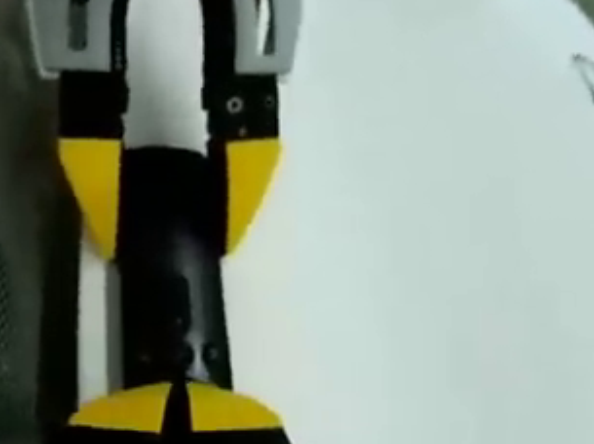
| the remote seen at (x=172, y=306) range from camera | 13 cm |
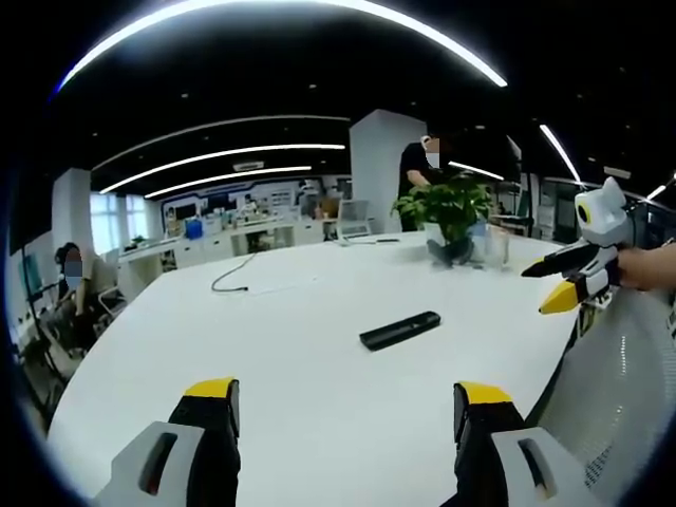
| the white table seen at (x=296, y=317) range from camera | 44 cm |
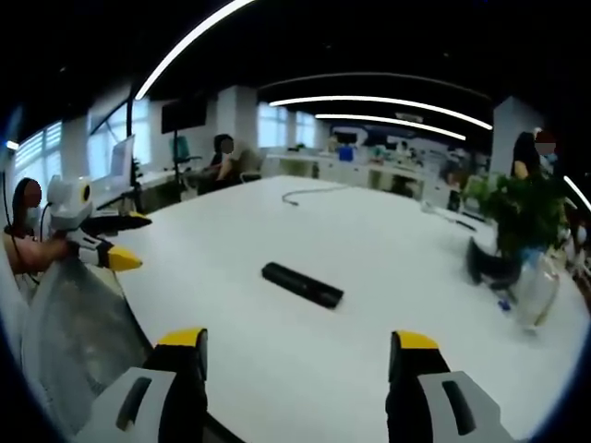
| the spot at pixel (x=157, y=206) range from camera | 190 cm |
